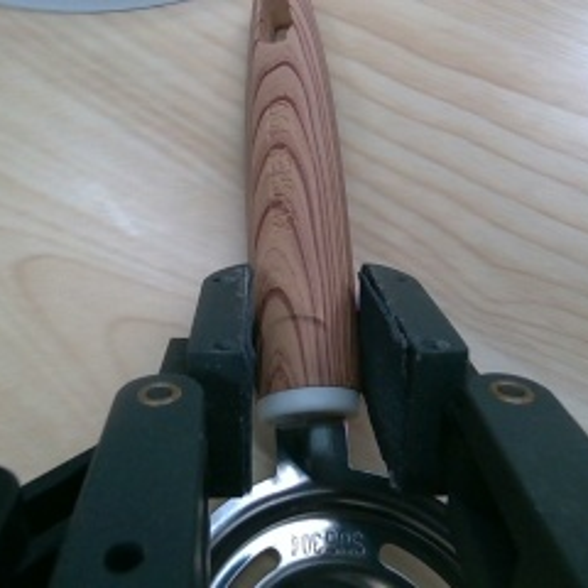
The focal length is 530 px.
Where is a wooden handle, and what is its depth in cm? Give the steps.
Location: (300, 251)
Edges: (248, 200), (344, 194)
Apparent span = √((344 − 248)² + (200 − 194)²) = 96 px
Real span ≈ 1.8 cm
Distance from the camera = focal length × real span ÷ apparent span = 530 × 1.8 ÷ 96 = 9.9 cm
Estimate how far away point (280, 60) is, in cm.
11.4
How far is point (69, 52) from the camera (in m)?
0.156
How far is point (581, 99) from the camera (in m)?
0.143
